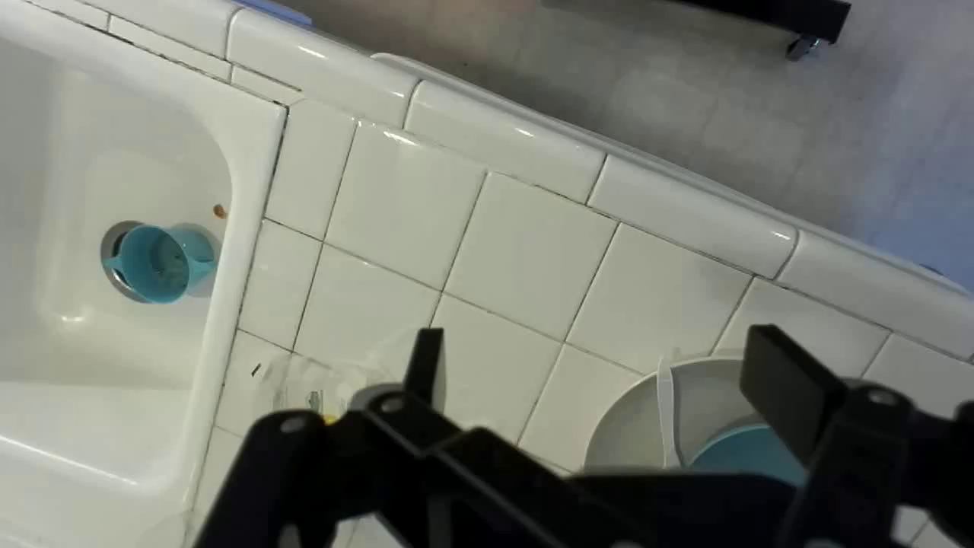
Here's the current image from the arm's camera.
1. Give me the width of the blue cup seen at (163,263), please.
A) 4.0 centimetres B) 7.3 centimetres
B
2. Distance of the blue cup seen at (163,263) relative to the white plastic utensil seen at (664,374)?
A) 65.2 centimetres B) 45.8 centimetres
B
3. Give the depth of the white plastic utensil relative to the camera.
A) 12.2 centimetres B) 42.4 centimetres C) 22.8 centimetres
B
